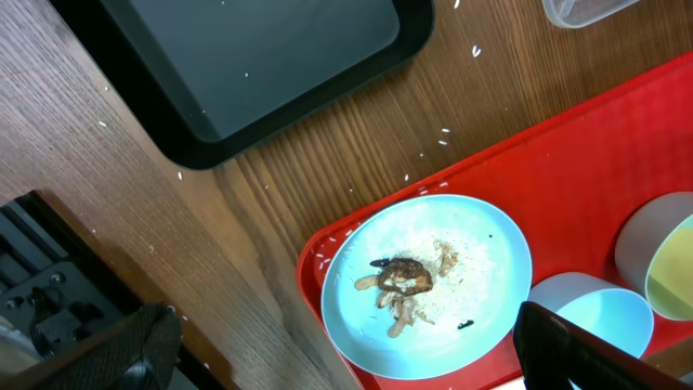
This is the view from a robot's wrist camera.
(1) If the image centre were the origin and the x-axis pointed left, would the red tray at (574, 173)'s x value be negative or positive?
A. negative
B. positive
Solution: A
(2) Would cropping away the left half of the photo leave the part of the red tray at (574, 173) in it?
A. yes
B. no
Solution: A
